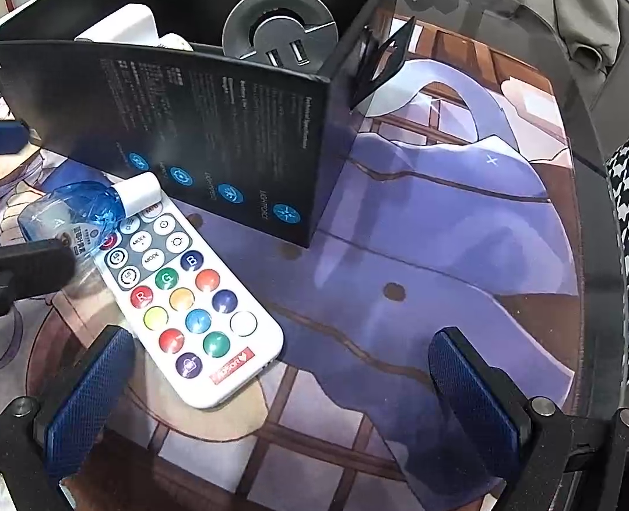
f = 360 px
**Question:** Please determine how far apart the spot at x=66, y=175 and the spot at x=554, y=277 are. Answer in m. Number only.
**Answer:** 0.241

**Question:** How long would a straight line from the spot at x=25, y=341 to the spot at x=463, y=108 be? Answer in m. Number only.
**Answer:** 0.252

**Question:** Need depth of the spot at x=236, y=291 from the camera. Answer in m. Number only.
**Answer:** 0.118

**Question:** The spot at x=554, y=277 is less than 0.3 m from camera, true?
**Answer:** yes

